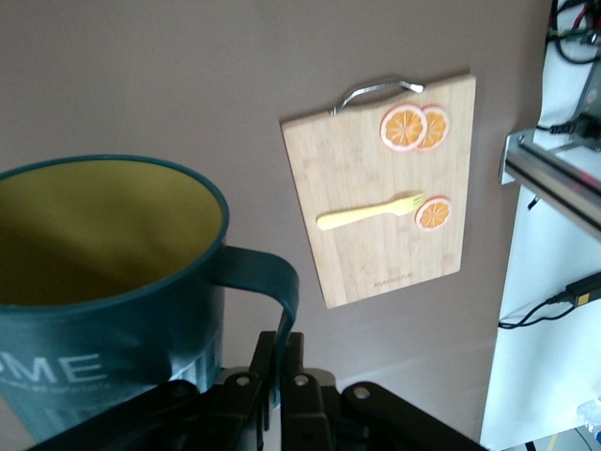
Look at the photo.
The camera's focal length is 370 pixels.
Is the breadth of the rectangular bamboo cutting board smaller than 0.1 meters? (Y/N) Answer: N
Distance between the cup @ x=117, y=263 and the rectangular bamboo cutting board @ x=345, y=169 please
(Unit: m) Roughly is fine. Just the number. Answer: 0.35
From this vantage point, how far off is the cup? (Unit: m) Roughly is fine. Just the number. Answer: 0.16
